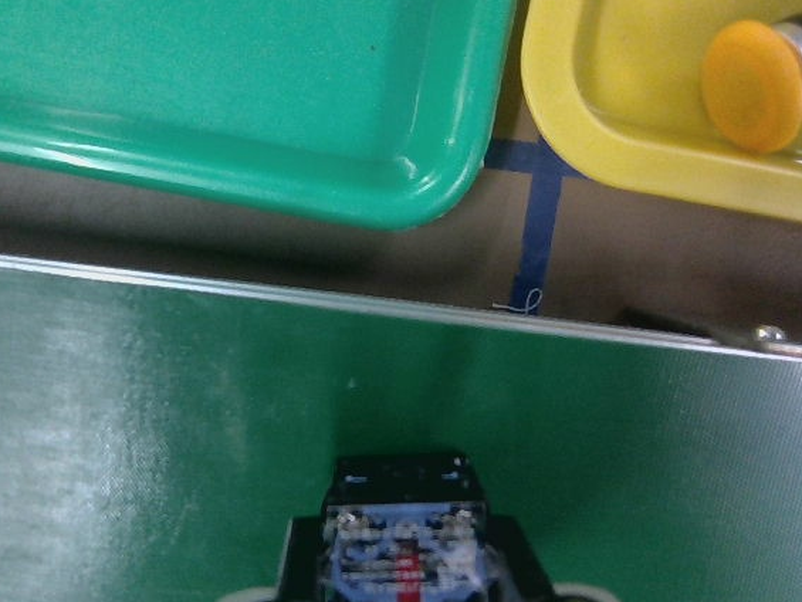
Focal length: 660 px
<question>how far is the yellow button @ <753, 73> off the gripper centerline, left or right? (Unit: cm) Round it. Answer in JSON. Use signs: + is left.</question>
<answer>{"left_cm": -10}</answer>
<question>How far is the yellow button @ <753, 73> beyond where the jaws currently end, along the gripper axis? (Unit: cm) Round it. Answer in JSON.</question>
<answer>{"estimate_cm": 4}</answer>
